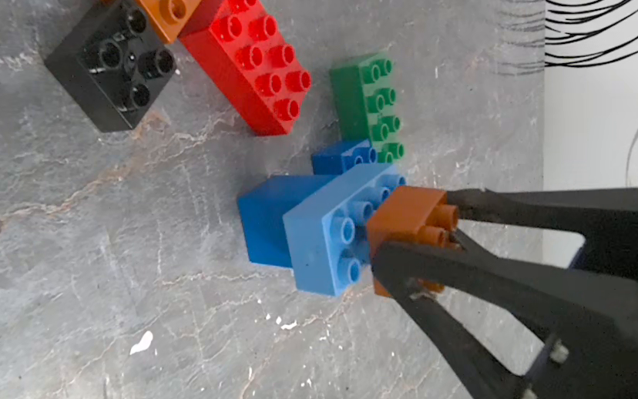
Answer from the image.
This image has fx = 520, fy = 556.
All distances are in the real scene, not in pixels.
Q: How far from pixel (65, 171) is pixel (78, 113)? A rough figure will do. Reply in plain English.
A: roughly 2cm
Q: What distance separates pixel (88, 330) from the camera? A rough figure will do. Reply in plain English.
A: It's roughly 18cm from the lens.
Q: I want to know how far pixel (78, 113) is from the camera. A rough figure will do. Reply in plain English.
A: Roughly 17cm from the viewpoint.
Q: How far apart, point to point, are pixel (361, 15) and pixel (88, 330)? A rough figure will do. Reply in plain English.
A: Looks like 25cm.
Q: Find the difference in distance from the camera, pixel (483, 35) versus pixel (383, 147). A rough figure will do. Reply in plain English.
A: Looks like 21cm.
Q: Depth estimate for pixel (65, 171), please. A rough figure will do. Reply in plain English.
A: Pixel (65, 171) sits about 17cm away.
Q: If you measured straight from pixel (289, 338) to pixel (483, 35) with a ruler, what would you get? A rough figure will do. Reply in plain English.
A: Close to 37cm.
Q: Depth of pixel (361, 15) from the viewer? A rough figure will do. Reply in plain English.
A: I'd estimate 34cm.
